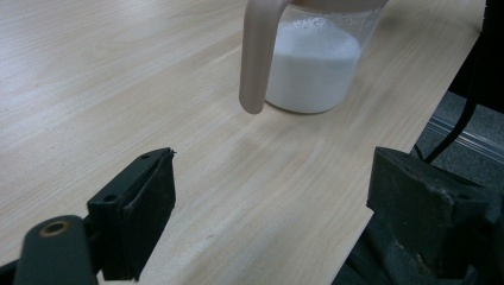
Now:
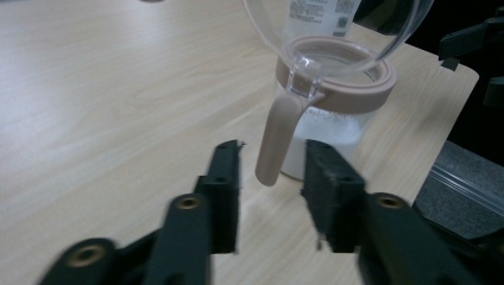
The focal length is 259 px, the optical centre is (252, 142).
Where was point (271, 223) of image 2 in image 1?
[261, 157]
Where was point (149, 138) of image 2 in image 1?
[124, 79]
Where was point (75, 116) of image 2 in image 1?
[42, 62]
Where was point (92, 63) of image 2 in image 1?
[61, 10]
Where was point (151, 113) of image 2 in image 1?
[127, 55]
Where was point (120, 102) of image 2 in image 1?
[93, 46]
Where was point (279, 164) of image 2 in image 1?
[264, 82]
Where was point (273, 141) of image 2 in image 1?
[254, 51]
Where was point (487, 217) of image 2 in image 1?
[499, 171]
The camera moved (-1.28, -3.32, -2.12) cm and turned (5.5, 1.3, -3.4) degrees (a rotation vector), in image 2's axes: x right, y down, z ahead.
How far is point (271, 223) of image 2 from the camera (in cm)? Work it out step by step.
Match in image 1: (261, 157)
Lens distortion: small
Without the rotation = (261, 157) rotated by (-5.5, -1.3, 3.4) degrees = (254, 182)
Parallax in y = 182 - 223 = -41 px
Pixels from centre = 182 - 142 = 40 px
Depth = (focal length * move down - pixels from centre * move ahead) / parallax = (259 * (-3.32) - 40 * (-2.12)) / (-41) = (-859.88 - (-84.8)) / (-41) = -775.08 / (-41) = 18.9 cm
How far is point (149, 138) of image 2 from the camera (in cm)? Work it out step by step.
Match in image 1: (124, 79)
Lens distortion: small
Without the rotation = (124, 79) rotated by (-5.5, -1.3, 3.4) degrees = (122, 97)
Parallax in y = 97 - 138 = -41 px
Pixels from centre = 97 - 142 = -45 px
Depth = (focal length * move down - pixels from centre * move ahead) / parallax = (259 * (-3.32) - (-45) * (-2.12)) / (-41) = (-859.88 - 95.4) / (-41) = -955.28 / (-41) = 23.3 cm
